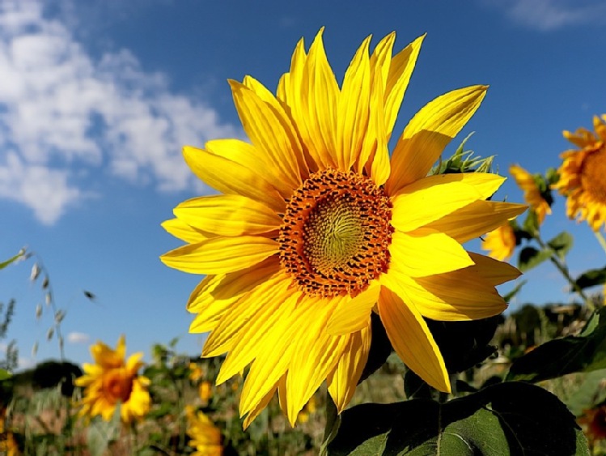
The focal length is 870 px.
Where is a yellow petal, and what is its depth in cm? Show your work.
Pixel: (353, 108)
Edge pixels: (344, 171), (368, 36)
Size in the image = √((368 - 344)² + (171 - 36)²) = 137 px
Real size ≈ 6.8 cm
Depth = focal length × real size / size in the image = 870 × 6.8 / 137 = 43.2 cm
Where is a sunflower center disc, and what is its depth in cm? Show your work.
Pixel: (336, 234)
Edge pixels: (322, 294), (349, 172)
Size in the image = √((349 - 322)² + (294 - 172)²) = 125 px
Real size ≈ 6.6 cm
Depth = focal length × real size / size in the image = 870 × 6.6 / 125 = 45.9 cm
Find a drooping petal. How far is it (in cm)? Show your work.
Pixel: (312, 358)
Edge pixels: (291, 424), (335, 298)
Size in the image = √((335 - 291)² + (424 - 298)²) = 133 px
Real size ≈ 6.4 cm
Depth = focal length × real size / size in the image = 870 × 6.4 / 133 = 41.9 cm
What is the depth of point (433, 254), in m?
0.392
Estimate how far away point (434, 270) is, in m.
0.388
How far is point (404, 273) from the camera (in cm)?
41.0
